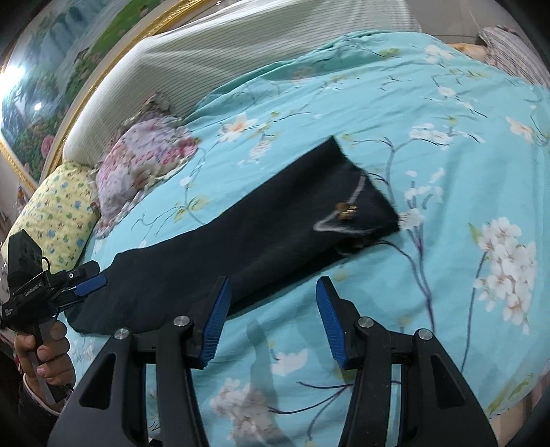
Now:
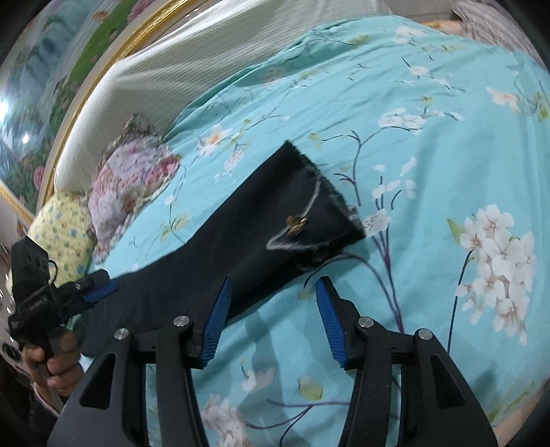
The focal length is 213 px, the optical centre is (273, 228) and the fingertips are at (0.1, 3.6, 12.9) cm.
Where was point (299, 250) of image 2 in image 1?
[349, 234]
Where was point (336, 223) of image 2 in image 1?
[381, 213]
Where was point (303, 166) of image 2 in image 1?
[344, 161]
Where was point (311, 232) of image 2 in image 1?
[360, 219]
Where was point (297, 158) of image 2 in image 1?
[341, 153]
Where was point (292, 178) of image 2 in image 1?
[332, 172]
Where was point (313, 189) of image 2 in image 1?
[357, 183]
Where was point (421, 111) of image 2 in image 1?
[447, 130]
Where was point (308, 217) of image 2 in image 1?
[357, 205]
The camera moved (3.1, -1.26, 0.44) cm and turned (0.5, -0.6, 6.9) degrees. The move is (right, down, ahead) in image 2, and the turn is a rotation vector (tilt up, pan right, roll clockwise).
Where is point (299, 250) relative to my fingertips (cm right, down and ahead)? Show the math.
In image 1: (349, 234)
Lens distortion: small
Corrected for the turn = (349, 234) rotated by (-0.5, 0.6, -6.9) degrees = (352, 227)
Parallax in x = 352 − 299 = 53 px
Pixels from centre = 352 − 273 = 79 px
Depth = (focal length × move right − pixels from centre × move ahead) ÷ parallax = (213 × 3.1 − 79 × 0.44) ÷ 53 = (660.3 − 34.76) ÷ 53 = 625.54 ÷ 53 = 11.8 cm
Right of the camera = (x − centre x) × depth ÷ focal length = (299 − 273) × 11.8 ÷ 213 = 1.4 cm
Down from the camera = (y − centre y) × depth ÷ focal length = (250 − 228) × 11.8 ÷ 213 = 1.2 cm
From the fingertips = (right, down, depth) − fingertips = (1.4, 1.2, 11.8) − (0.1, 3.6, 12.9) = (1.3, -2.4, -1.1) cm
Between the fingers? no
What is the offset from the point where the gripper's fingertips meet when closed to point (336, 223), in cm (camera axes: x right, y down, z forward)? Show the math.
In image 1: (381, 213)
Lens distortion: too large to triangulate
Estimated depth ≈ 11.2 cm
Right of the camera = (x − centre x) × depth ÷ focal length = (336 − 273) × 11.2 ÷ 213 = 3.3 cm
Down from the camera = (y − centre y) × depth ÷ focal length = (223 − 228) × 11.2 ÷ 213 = -0.3 cm
From the fingertips = (right, down, depth) − fingertips = (3.3, -0.3, 11.2) − (0.1, 3.6, 12.9) = (3.2, -3.9, -1.7) cm
Between the fingers? no
